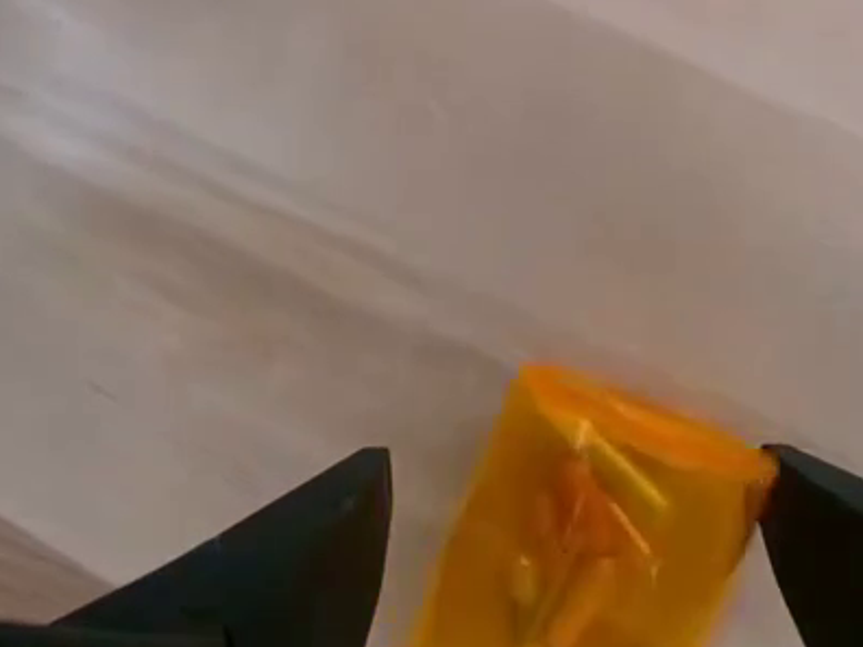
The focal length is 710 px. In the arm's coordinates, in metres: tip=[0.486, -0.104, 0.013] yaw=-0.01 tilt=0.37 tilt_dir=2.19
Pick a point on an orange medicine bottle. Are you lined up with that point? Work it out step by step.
Orange medicine bottle: pixel (565, 560)
Going straight down, the gripper lands at: (582, 471)
Error right in the image ≈ -0.001 m
Error up in the image ≈ -0.012 m
Image right, in the arm's axes = (cos(yaw), sin(yaw)) = (cos(-0.01), sin(-0.01)) = (1.000, -0.010)
Image up, in the arm's axes = (-sin(yaw), cos(yaw)) = (0.010, 1.000)
Move = error right × image right + error up × image up = -0.001 × (1.000, -0.010) + (-0.012) × (0.010, 1.000) = (-0.001, -0.012) m
Goal = tip + move = (0.486, -0.104) + (-0.001, -0.012) = (0.485, -0.116) m
Length of the move = √((-0.001)² + (-0.012)²) = 0.012 m
Lined up (within 0.02 m)? 0.012 < 0.02, so yes
